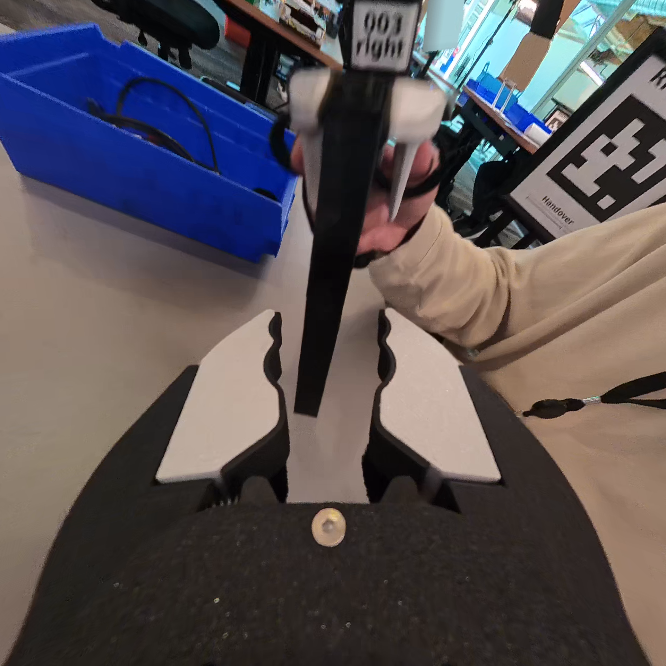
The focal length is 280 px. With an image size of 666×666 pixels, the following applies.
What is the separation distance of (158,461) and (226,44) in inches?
166.26

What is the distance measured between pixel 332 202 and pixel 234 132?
0.43 m

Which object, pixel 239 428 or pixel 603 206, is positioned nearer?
pixel 239 428

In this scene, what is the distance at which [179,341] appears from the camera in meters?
0.28

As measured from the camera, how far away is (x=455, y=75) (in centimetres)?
403.6

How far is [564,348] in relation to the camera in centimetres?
35.2

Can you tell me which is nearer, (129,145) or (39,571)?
(39,571)

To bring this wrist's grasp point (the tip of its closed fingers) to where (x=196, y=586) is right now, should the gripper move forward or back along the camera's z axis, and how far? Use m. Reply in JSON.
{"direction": "back", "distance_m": 0.101}

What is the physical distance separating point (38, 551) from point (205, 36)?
2.21m

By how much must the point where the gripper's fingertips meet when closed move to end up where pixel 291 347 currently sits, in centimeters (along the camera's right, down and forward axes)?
(-4.8, 2.7, 18.9)

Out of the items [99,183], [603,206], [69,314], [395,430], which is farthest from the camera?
[603,206]

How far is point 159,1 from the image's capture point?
135.3 cm

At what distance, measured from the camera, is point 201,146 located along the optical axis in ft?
1.44

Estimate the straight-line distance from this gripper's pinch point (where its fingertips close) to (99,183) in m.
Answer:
0.34

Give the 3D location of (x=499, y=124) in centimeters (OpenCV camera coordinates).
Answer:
(103.9, -129.8, 174.2)

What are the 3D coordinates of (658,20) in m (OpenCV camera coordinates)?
(3.891, -3.733, 3.343)

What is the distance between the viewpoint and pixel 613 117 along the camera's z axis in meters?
0.51

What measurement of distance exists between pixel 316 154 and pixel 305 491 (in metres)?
0.26

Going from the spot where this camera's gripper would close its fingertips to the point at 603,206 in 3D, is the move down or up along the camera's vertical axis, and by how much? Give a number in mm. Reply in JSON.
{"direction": "up", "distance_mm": 241}

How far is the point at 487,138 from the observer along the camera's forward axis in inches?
76.01

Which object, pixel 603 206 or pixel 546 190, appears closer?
pixel 603 206

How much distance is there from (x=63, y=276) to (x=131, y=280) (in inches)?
2.05

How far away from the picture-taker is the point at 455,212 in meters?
3.20

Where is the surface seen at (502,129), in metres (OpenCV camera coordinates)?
(1.126, -1.351, 1.853)

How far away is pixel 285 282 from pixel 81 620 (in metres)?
0.37

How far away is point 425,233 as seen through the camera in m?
0.29

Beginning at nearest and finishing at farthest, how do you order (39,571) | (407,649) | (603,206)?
(407,649)
(39,571)
(603,206)
